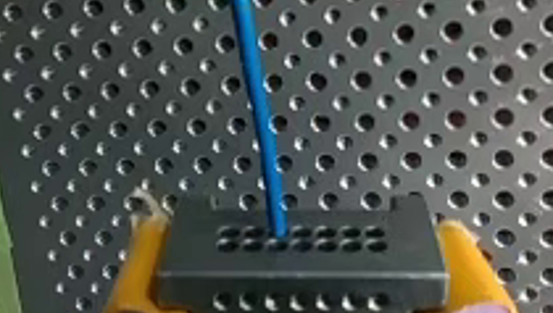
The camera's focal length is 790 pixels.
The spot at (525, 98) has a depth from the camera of 0.341 metres.
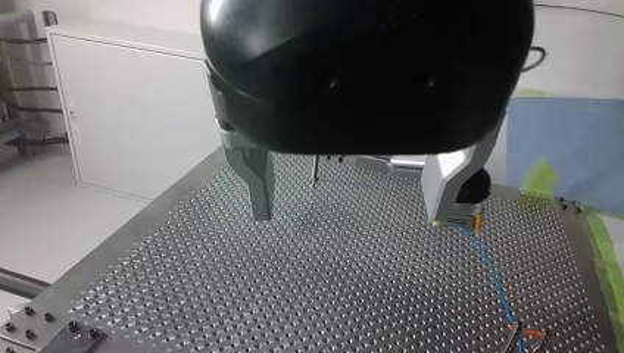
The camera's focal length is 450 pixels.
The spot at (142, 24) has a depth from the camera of 1.981 metres.
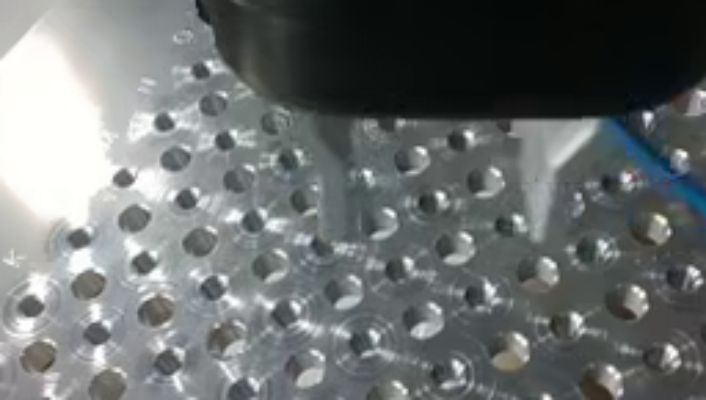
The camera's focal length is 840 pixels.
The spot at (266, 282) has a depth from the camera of 0.202 metres.
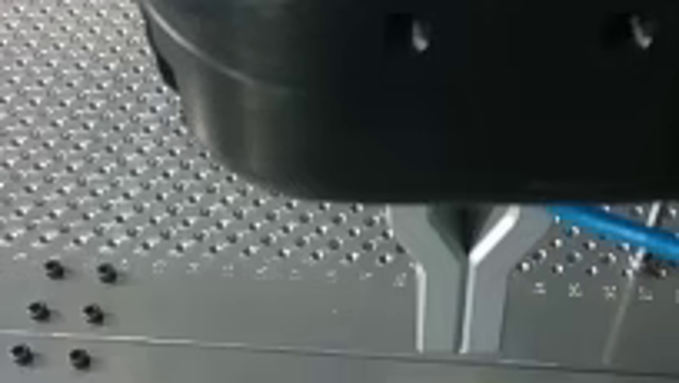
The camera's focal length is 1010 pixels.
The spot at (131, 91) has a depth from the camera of 0.698 metres.
